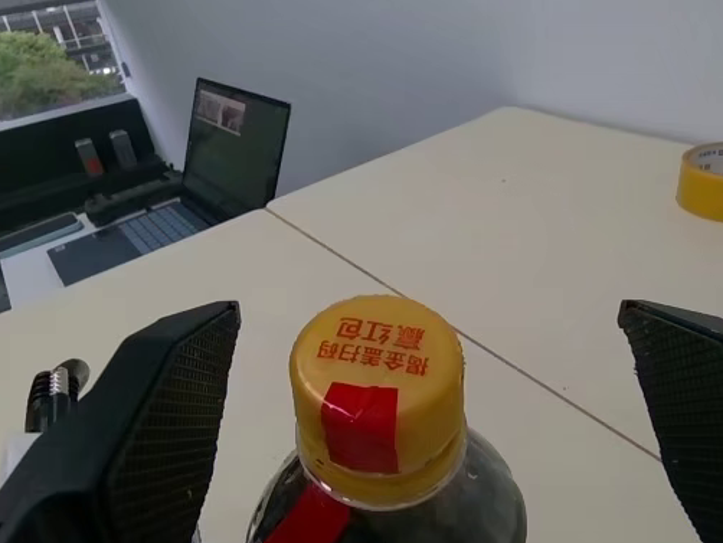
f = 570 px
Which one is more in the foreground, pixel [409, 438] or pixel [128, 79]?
Pixel [409, 438].
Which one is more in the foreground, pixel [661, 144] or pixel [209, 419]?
Pixel [209, 419].
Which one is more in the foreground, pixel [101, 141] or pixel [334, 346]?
Pixel [334, 346].
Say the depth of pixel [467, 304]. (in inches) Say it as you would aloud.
Fifteen inches.
